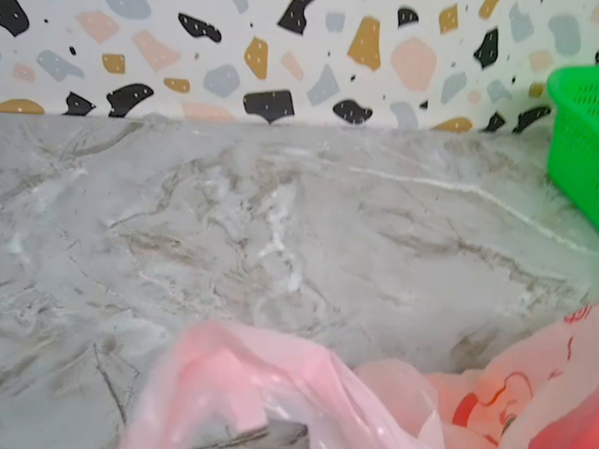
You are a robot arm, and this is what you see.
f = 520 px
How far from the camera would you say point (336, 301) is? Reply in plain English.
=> The range from the camera to point (336, 301) is 41.6 cm.
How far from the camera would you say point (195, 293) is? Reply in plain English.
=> The range from the camera to point (195, 293) is 41.5 cm.
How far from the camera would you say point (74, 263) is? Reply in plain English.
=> The range from the camera to point (74, 263) is 43.0 cm.
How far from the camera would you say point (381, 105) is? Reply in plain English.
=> The range from the camera to point (381, 105) is 66.2 cm.
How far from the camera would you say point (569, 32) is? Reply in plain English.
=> The range from the camera to point (569, 32) is 64.4 cm.
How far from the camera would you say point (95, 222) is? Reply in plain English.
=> The range from the camera to point (95, 222) is 46.7 cm.
